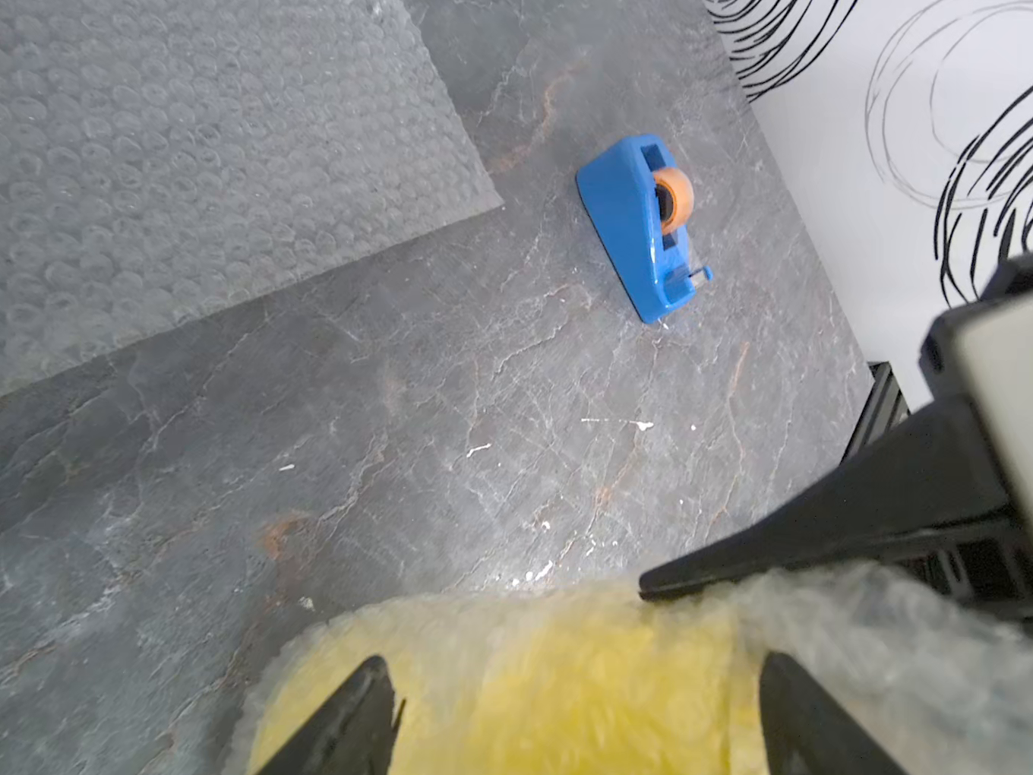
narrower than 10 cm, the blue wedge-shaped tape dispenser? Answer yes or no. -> Yes.
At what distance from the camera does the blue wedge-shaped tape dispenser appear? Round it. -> 35 cm.
